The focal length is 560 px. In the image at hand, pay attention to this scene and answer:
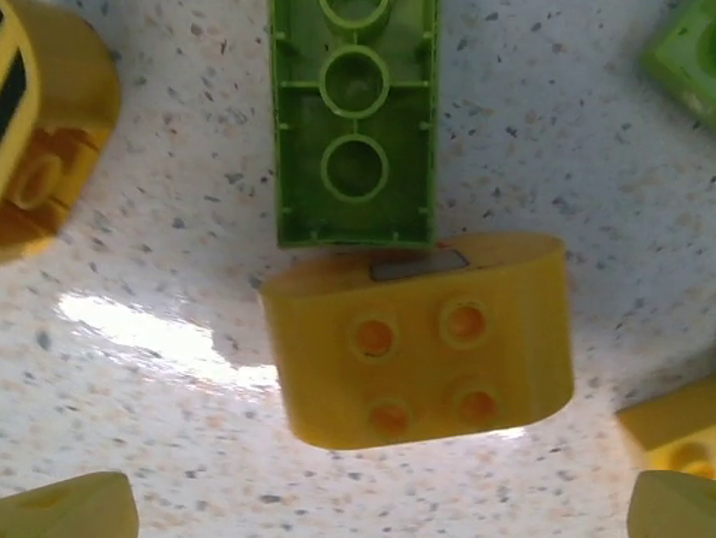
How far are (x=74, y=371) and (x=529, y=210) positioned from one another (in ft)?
0.404

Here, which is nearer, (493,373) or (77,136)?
(493,373)

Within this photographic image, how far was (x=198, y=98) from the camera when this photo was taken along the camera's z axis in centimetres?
12.9

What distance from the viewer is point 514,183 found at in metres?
0.130

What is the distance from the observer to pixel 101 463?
0.151 metres

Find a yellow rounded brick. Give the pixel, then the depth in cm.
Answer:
(420, 339), 9.7 cm

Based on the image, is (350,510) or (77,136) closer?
(77,136)

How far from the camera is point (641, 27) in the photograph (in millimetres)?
122

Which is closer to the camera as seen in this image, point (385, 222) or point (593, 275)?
point (385, 222)

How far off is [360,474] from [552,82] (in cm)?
11.0

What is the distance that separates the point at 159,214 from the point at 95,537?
7.6cm

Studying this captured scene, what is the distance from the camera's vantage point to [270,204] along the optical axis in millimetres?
134

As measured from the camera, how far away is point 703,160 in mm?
127

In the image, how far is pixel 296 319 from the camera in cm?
10.2

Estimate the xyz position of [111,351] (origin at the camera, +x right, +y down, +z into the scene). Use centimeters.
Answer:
(-6.4, 2.2, 14.4)

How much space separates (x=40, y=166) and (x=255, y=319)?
0.057 m

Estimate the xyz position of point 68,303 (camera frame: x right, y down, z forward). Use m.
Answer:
(-0.073, 0.009, 0.141)

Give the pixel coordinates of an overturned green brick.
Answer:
(353, 92)

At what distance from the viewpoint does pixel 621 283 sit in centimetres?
13.4
